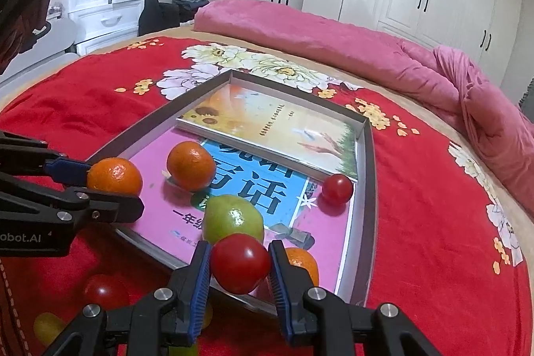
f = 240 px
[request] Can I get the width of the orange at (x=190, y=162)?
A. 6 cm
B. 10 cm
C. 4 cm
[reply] C.
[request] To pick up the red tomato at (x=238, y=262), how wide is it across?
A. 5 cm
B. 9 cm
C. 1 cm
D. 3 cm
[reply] D.
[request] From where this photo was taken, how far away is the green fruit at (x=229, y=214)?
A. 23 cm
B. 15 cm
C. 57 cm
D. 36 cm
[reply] B.
